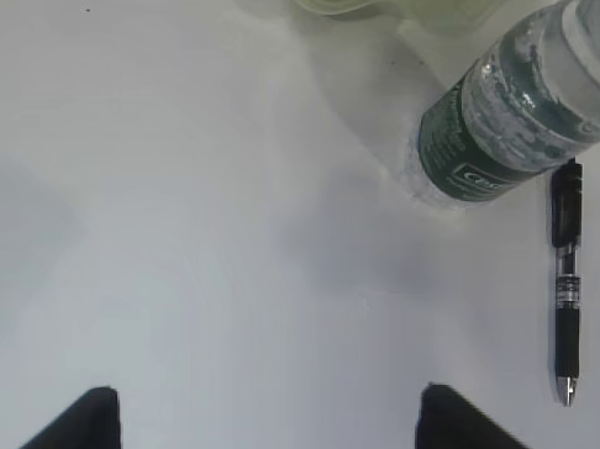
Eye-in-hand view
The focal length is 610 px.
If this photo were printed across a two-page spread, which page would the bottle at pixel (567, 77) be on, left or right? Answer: right
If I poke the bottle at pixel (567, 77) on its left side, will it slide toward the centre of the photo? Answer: no
